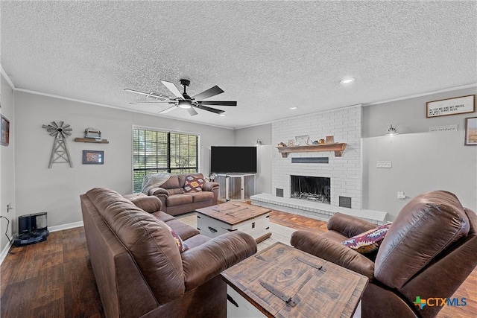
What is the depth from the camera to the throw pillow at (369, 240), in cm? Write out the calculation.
Edge pixels: (342, 243), (391, 223)
Real span parallel to the image plane ≈ 42.1 cm
Span in the image = √((391 - 342)² + (243 - 223)²) = 53 px
Focal length ≈ 190 px
Distance = focal length · real span / span in the image = 190 · 42.1 / 53 = 150.9 cm
